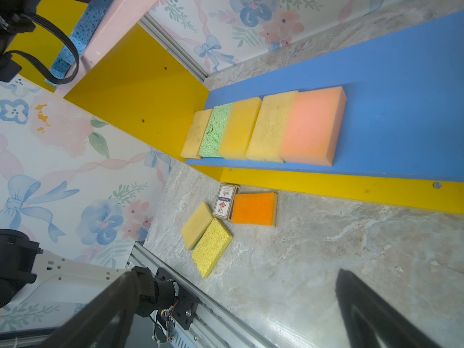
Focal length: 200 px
[request] What direction should the gripper shift laterally to get closer to the orange foam sponge @ [255, 206]?
[reply] Right.
[request] State whether the gripper appears to the left or right of the yellow sponge @ [216, 238] in the photo.
[reply] Right.
